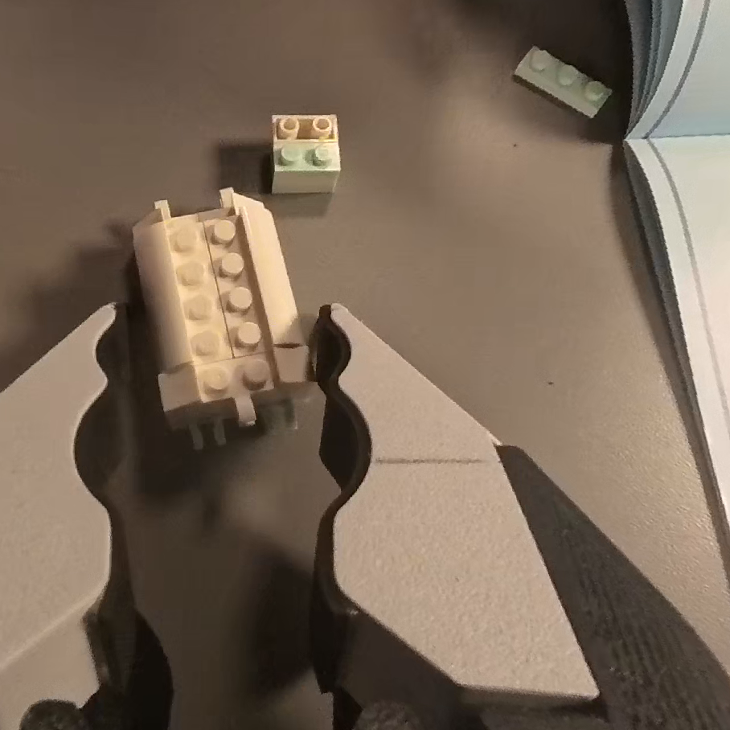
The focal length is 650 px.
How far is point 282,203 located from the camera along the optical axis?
0.539ft

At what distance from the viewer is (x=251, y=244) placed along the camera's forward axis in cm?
13.8

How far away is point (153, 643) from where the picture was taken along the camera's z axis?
0.417 feet

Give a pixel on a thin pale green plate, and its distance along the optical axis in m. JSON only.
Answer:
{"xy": [563, 82], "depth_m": 0.187}

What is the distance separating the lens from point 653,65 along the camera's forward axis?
0.177 m

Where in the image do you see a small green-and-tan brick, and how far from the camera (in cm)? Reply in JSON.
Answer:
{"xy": [306, 157], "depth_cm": 15.8}

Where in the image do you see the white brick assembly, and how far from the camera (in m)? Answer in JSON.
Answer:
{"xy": [223, 307], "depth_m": 0.133}

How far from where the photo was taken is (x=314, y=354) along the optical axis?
0.450 feet

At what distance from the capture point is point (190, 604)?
13.1cm
